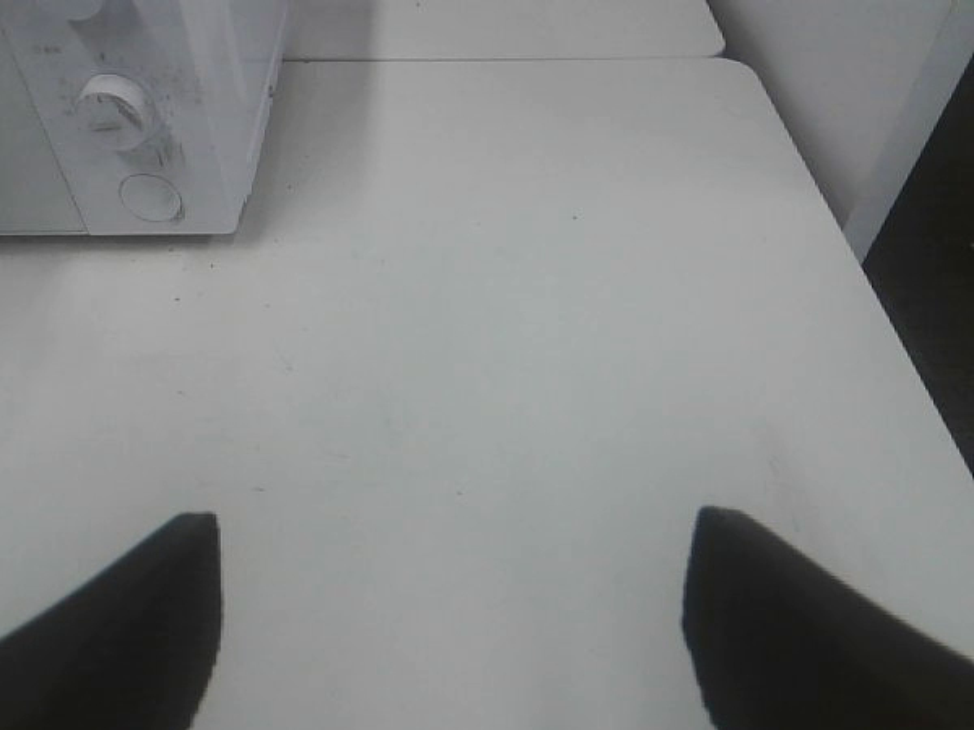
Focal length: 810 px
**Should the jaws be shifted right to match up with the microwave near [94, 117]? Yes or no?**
no

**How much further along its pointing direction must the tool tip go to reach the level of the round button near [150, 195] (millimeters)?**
395 millimeters

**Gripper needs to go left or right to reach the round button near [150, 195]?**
left

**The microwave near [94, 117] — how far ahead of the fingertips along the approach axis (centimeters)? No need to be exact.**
35 centimeters

